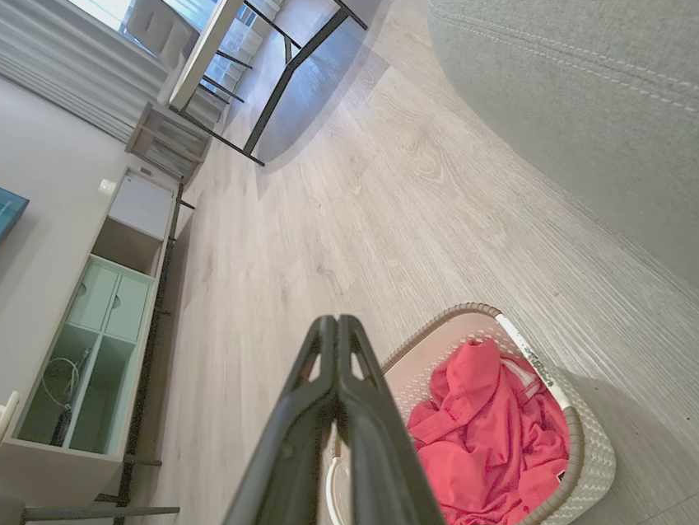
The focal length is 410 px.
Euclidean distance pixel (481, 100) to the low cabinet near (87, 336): 1.76 m
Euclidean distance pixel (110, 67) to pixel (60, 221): 1.59 m
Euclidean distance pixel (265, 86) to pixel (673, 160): 2.66 m
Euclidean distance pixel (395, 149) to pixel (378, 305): 0.41 m
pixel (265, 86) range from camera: 2.55 m
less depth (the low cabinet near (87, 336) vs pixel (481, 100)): pixel (481, 100)
